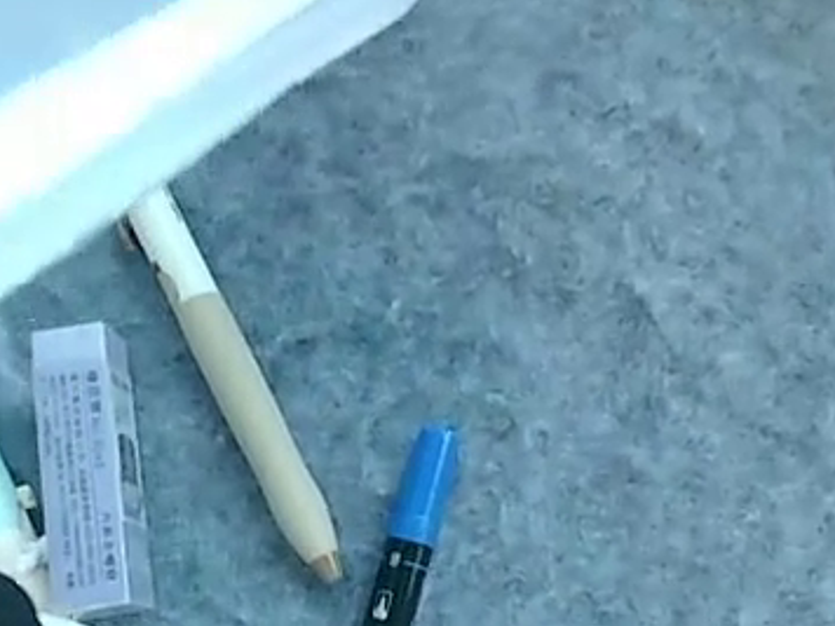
Need to know how long the small white box is before moving on. Report lengths in mm. 59 mm
If you measured straight from the small white box located at (x=80, y=376) to the long cream pen located at (x=212, y=331) with a ruler, what would you get, in mm? 27 mm
